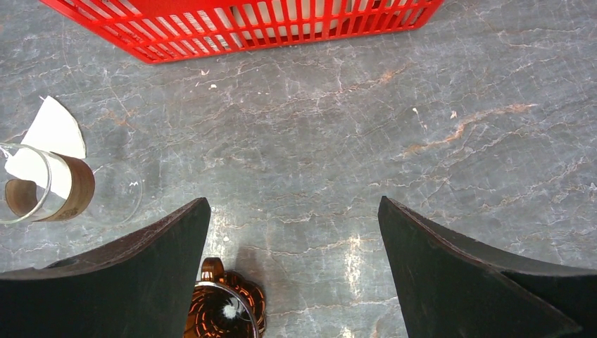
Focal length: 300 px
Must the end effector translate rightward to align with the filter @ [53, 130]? No
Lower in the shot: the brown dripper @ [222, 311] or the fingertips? The brown dripper @ [222, 311]
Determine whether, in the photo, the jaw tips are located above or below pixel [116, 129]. Below
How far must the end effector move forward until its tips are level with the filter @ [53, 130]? 9.0 inches
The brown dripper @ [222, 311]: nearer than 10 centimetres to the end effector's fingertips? No
